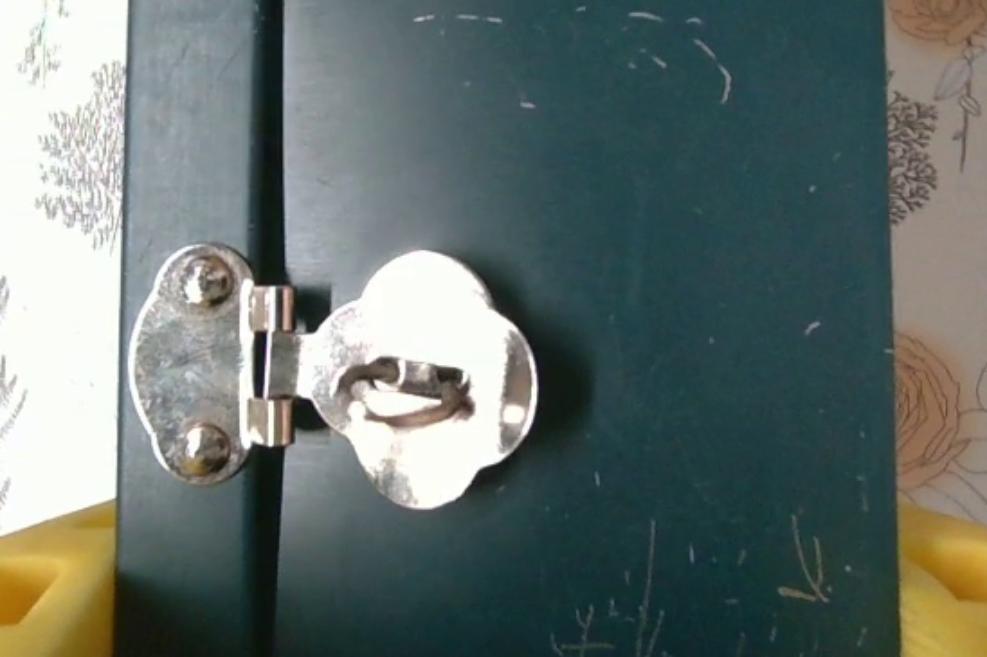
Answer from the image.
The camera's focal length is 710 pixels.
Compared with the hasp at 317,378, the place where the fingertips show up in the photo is lower.
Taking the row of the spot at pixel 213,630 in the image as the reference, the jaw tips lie above it.
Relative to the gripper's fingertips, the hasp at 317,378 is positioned 0.6 in to the left, 1.3 in up and 0.6 in back.
